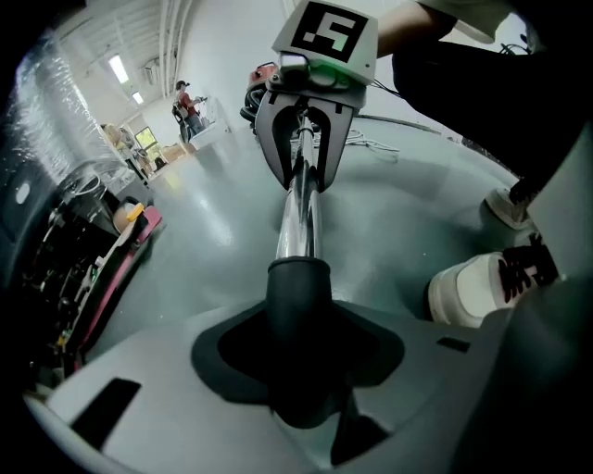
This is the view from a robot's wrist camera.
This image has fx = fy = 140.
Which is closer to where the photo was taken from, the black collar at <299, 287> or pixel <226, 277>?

The black collar at <299, 287>.

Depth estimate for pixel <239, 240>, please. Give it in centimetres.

25 centimetres.

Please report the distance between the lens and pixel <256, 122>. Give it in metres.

0.13 metres.

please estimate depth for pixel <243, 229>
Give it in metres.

0.27 metres.

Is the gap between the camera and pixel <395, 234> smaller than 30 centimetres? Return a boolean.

True

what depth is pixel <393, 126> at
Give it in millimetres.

577 millimetres.

